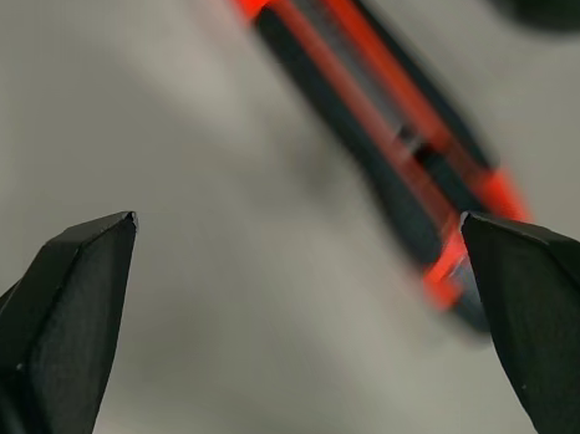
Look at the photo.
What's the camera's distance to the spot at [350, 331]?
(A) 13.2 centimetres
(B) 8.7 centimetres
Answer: A
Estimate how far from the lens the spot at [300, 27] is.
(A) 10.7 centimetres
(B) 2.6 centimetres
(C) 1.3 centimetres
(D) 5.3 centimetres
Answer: A
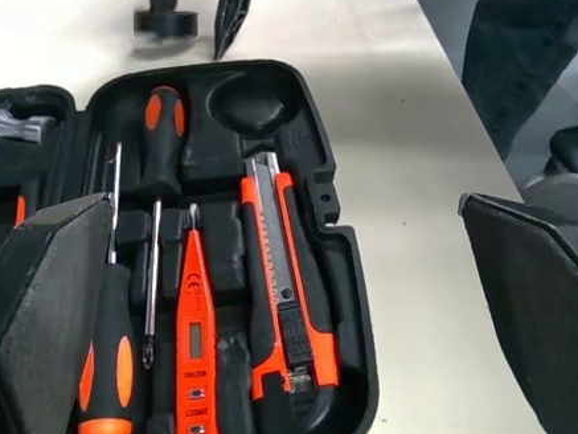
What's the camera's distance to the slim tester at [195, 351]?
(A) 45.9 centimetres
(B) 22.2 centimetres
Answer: B
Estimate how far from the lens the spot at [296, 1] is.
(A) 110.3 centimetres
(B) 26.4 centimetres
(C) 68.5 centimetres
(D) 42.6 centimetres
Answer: D
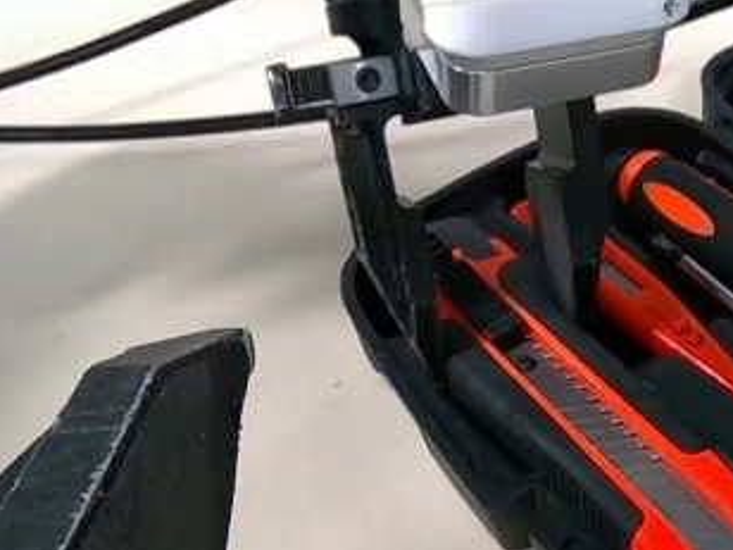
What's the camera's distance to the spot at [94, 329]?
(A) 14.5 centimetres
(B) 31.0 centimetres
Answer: B
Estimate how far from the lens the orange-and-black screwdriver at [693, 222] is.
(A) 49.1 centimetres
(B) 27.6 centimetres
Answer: B
